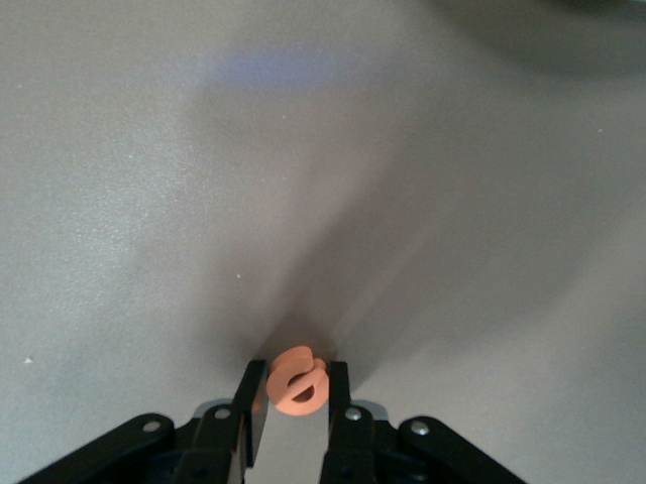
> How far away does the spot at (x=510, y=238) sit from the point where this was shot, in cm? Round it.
Roughly 15 centimetres from the viewpoint.
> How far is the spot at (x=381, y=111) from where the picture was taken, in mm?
The depth is 135 millimetres.
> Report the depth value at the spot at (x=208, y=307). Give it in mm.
Around 148 millimetres.
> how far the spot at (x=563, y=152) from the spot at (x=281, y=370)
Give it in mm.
Looks like 134 millimetres.
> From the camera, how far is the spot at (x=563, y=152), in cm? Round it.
Estimated at 14 centimetres.
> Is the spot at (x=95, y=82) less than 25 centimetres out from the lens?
Yes.
